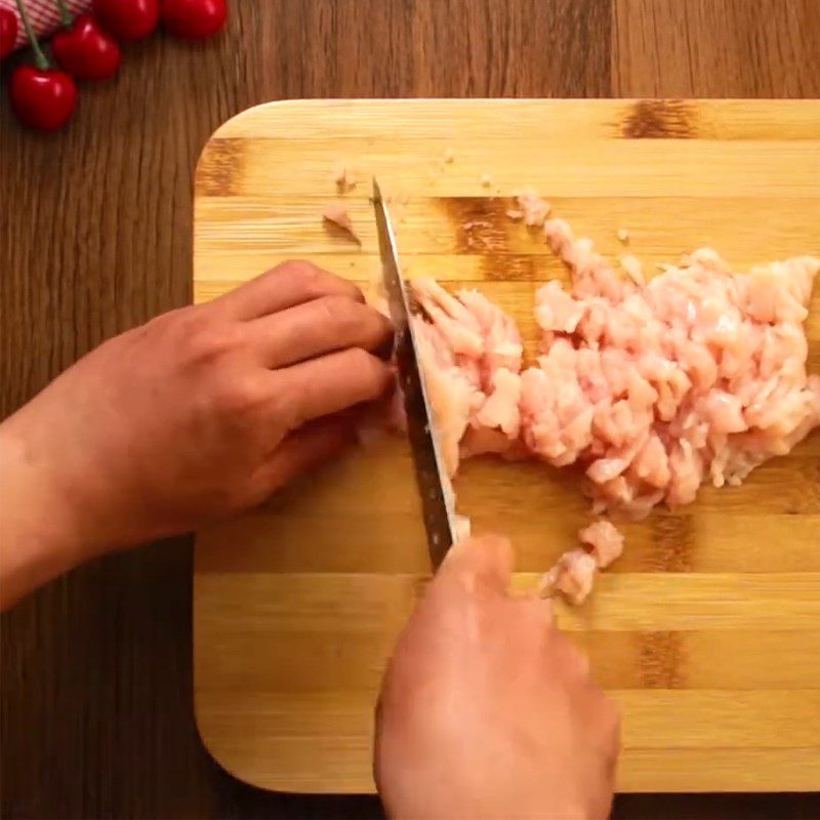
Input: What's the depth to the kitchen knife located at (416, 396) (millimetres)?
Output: Looking through the camera, the kitchen knife located at (416, 396) is about 635 mm away.
